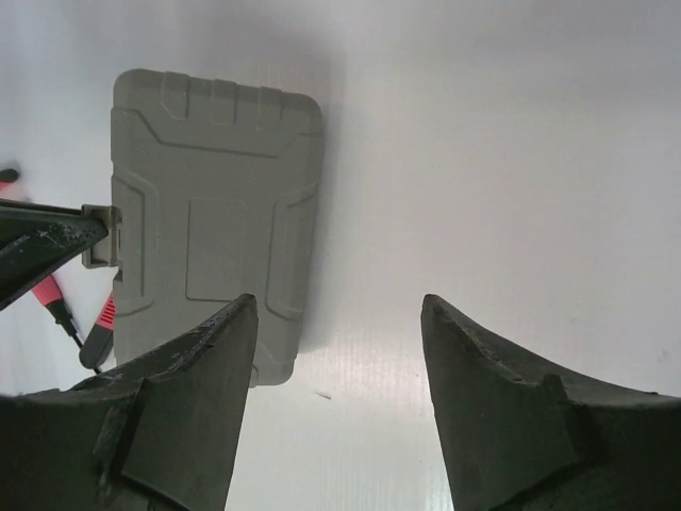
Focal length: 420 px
Question: Estimate the distance between the camera and pixel [244, 300].
Answer: approximately 13.2 centimeters

Question: Looking at this photo, what's the depth of pixel [156, 138]?
Answer: approximately 24.0 centimeters

Question: Camera distance of pixel [145, 227]?
Answer: approximately 25.0 centimeters

Question: Estimate depth: pixel [264, 345].
Answer: approximately 28.8 centimeters

Question: Camera-to-pixel [264, 122] range?
Answer: approximately 25.6 centimeters

Question: Check: pixel [162, 116] nearer than 30 centimeters to camera? Write 1 for yes and 0 for no.
Answer: 1

Question: i need the depth for pixel [202, 231]
Answer: approximately 26.0 centimeters

